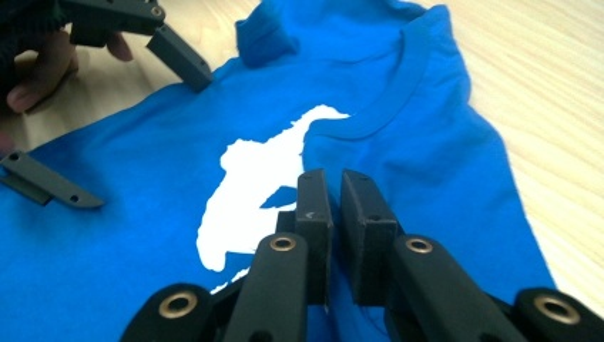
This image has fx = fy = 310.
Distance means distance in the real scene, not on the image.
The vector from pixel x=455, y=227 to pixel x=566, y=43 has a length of 21.1 centimetres.
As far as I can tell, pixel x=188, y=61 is 18.7 centimetres from the camera.
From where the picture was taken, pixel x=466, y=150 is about 16.2 centimetres away.
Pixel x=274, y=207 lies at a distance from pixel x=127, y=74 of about 15.1 centimetres.
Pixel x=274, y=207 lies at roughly 15.6 centimetres from the camera.
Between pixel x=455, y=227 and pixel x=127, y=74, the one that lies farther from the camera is pixel x=127, y=74.
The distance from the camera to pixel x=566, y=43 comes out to 24.0 centimetres.
